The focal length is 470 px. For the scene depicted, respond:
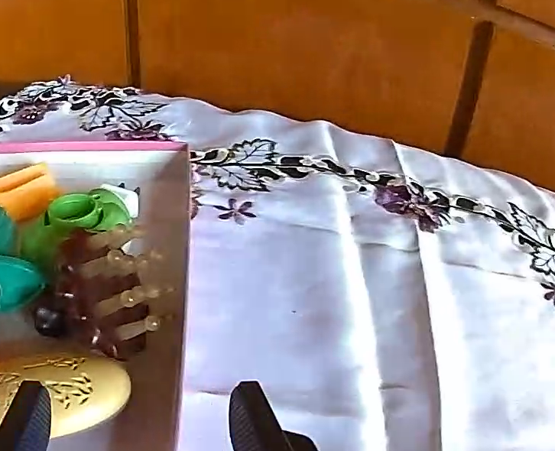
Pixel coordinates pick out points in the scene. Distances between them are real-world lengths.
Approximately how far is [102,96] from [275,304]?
325 mm

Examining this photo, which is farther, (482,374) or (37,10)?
(37,10)

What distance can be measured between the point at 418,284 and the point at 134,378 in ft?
0.63

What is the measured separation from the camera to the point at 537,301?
1.048ft

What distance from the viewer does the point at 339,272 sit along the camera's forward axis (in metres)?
0.30

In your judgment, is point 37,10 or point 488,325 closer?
point 488,325

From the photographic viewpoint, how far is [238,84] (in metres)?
0.52

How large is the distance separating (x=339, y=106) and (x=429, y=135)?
0.11m

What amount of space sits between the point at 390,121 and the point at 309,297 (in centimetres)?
31.6

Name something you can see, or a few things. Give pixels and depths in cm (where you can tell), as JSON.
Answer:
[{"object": "pink-rimmed box", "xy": [174, 345]}, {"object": "brown brush", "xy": [108, 300], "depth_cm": 18.4}]

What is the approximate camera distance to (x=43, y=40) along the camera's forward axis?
509mm

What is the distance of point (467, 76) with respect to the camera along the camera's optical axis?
1.567 feet

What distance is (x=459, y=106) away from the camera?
1.639ft

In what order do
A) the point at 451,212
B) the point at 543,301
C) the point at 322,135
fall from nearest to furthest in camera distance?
the point at 543,301, the point at 451,212, the point at 322,135

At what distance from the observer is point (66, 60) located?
1.720ft

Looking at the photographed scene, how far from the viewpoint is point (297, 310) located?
0.27m

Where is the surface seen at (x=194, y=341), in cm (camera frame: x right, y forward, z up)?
(-4.1, 23.3, -5.9)

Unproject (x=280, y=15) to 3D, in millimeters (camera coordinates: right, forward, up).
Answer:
(15, 471, 223)
